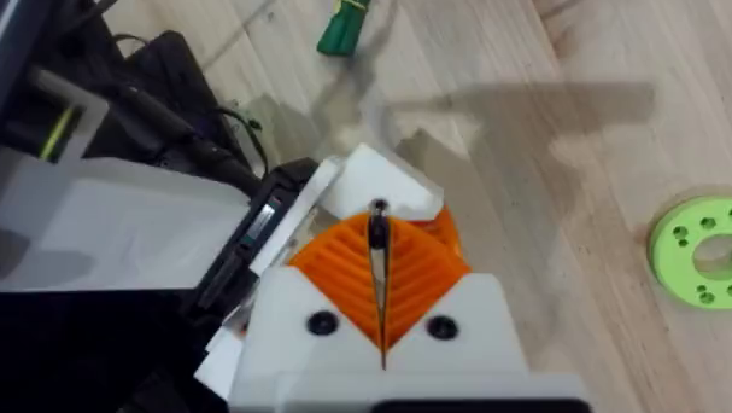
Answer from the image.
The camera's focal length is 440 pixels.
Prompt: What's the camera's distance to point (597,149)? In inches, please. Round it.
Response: Close to 14 inches.

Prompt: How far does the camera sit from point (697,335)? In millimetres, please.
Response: Depth: 364 millimetres.

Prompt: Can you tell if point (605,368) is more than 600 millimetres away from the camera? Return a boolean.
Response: False

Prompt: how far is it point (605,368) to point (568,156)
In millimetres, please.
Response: My estimate is 194 millimetres.

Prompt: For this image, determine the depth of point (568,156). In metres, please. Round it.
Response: I'd estimate 0.36 metres.

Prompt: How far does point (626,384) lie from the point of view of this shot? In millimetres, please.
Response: I'd say 389 millimetres.

